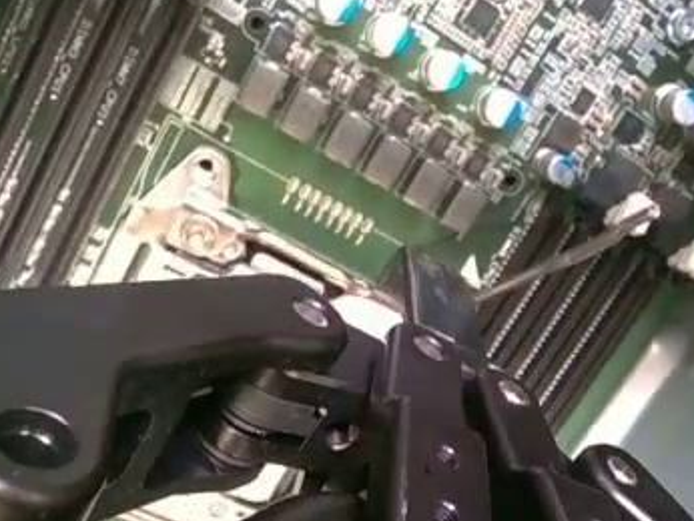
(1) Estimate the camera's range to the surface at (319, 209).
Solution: The surface at (319, 209) sits about 0.182 metres away.
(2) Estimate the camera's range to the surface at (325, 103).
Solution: The surface at (325, 103) sits about 0.169 metres away.
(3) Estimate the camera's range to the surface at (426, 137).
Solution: The surface at (426, 137) sits about 0.179 metres away.
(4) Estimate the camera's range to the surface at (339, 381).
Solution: The surface at (339, 381) sits about 0.108 metres away.
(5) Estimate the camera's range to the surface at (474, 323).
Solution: The surface at (474, 323) sits about 0.144 metres away.
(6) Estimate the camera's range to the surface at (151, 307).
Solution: The surface at (151, 307) sits about 0.093 metres away.
